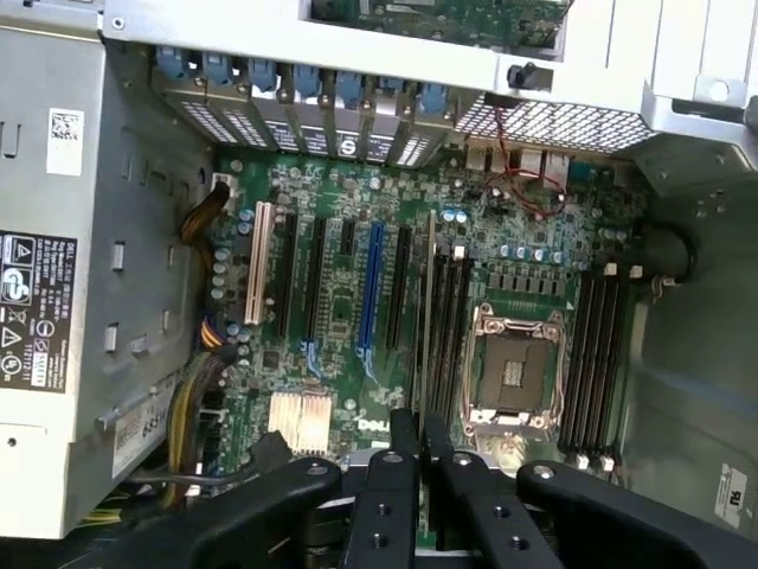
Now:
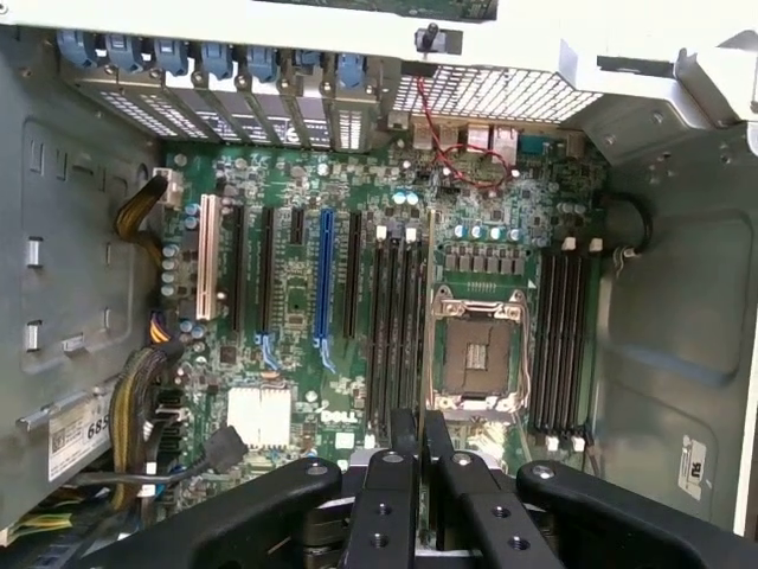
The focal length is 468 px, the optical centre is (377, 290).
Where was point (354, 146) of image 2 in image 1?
[410, 163]
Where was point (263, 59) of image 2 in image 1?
[352, 82]
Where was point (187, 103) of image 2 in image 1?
[262, 115]
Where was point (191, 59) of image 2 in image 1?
[278, 77]
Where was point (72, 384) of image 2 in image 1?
[136, 384]
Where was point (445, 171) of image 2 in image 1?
[495, 192]
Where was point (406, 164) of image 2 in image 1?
[458, 182]
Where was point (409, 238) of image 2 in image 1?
[456, 256]
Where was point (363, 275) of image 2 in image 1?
[407, 288]
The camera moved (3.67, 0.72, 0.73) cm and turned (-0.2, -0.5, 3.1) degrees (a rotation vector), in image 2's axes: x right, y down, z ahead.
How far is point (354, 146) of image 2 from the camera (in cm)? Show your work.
In image 1: (410, 163)
Lens distortion: small
Corrected for the turn = (410, 163) rotated by (0.2, 0.5, -3.1) degrees = (407, 159)
Disparity in x = 407 − 354 = 53 px
Pixels from centre = 407 − 377 = 30 px
Depth = (focal length × move right − pixels from centre × move ahead) / disparity = (468 × 3.67 − 30 × 0.73) / 53 = (1717.56 − 21.9) / 53 = 1695.66 / 53 = 32.0 cm
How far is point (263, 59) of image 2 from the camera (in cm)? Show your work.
In image 1: (352, 82)
Lens distortion: small
Corrected for the turn = (352, 82) rotated by (0.2, 0.5, -3.1) degrees = (345, 82)
Disparity in x = 345 − 263 = 82 px
Pixels from centre = 345 − 377 = -32 px
Depth = (focal length × move right − pixels from centre × move ahead) / disparity = (468 × 3.67 − (-32) × 0.73) / 82 = (1717.56 − (-23.36)) / 82 = 1740.92 / 82 = 21.2 cm
